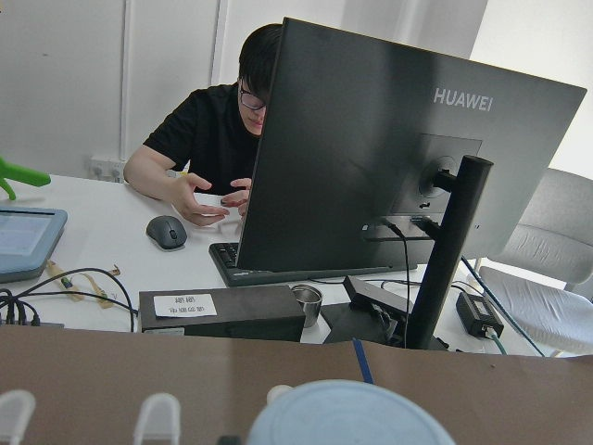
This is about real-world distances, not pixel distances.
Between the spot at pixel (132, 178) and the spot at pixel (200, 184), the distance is 25 cm.
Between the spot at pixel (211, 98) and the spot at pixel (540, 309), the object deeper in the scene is the spot at pixel (540, 309).
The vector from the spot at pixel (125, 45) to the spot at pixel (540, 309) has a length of 212 cm.
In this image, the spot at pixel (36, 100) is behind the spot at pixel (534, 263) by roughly 31 cm.
